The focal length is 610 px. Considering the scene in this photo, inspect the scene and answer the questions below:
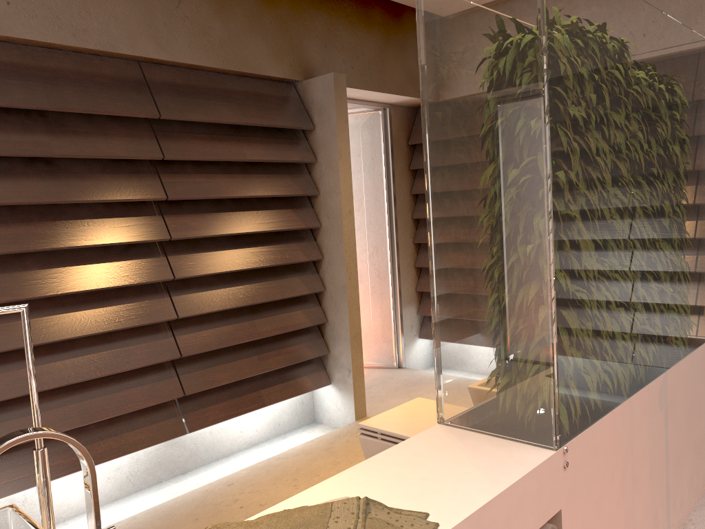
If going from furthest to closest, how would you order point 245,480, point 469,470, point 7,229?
point 245,480 > point 7,229 > point 469,470

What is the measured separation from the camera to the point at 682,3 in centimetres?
339

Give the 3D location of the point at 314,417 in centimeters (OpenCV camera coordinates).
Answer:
(-24, 96, 381)

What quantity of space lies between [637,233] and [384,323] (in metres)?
2.96

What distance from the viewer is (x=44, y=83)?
252cm

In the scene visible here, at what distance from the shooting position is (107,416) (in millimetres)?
2672

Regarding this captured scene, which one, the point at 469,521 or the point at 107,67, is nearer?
the point at 469,521

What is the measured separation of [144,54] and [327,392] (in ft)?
6.96

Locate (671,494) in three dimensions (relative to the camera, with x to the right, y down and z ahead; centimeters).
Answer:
(112, 81, 214)

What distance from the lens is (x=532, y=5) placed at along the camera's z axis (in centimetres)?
140

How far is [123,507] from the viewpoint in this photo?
2.81m

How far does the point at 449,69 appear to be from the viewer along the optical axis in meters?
1.57

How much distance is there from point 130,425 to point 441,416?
5.62 ft

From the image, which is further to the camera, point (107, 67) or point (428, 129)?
point (107, 67)

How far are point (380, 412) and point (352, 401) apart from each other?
23cm

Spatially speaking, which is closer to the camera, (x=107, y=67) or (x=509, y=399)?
(x=509, y=399)

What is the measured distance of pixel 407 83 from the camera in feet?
14.1

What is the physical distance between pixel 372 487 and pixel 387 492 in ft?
0.15

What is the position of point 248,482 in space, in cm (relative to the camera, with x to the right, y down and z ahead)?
(-48, 101, 283)

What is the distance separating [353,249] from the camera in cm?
354

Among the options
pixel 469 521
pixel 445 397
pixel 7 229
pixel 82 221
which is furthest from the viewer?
pixel 82 221

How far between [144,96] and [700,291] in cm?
252

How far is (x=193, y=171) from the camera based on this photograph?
10.0 feet
